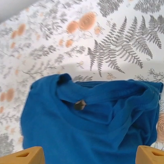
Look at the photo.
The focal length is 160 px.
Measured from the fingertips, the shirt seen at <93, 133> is 11.2 cm away.
